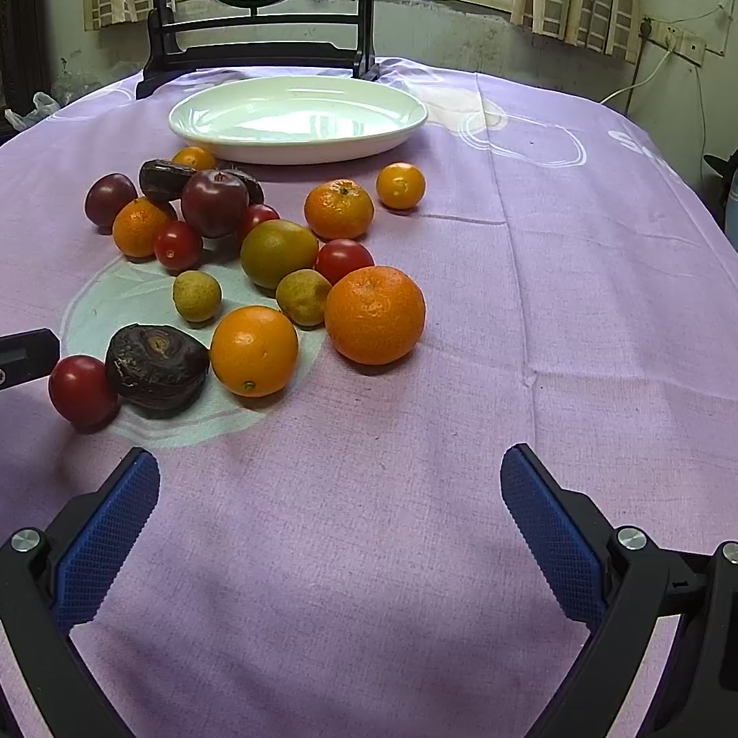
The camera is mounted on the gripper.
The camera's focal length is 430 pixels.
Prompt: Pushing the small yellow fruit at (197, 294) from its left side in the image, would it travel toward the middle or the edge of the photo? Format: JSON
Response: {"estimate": "the middle"}

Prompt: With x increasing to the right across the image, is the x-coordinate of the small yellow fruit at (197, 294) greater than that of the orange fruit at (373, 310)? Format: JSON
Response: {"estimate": "no"}

